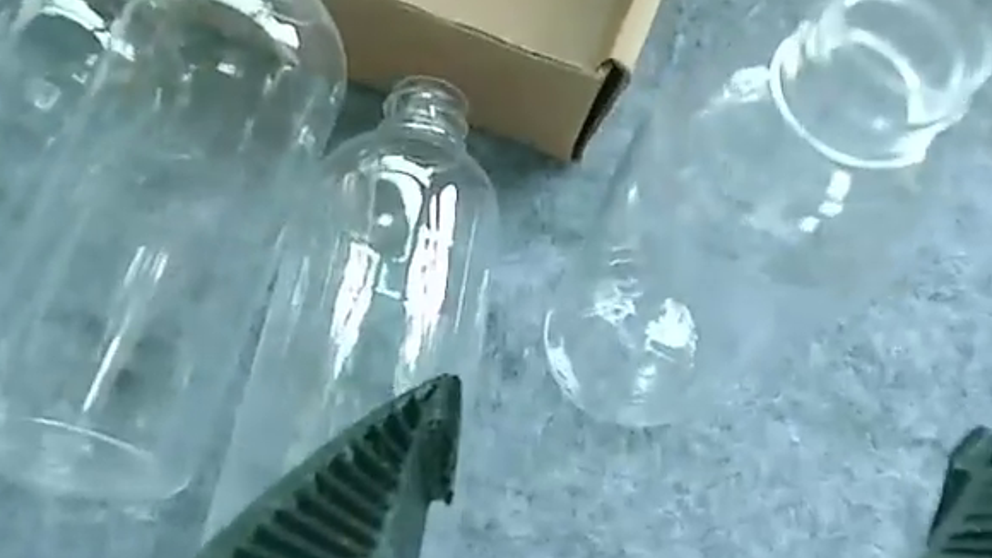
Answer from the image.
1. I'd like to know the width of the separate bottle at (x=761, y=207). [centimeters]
6 cm
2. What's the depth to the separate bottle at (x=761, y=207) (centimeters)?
20 cm
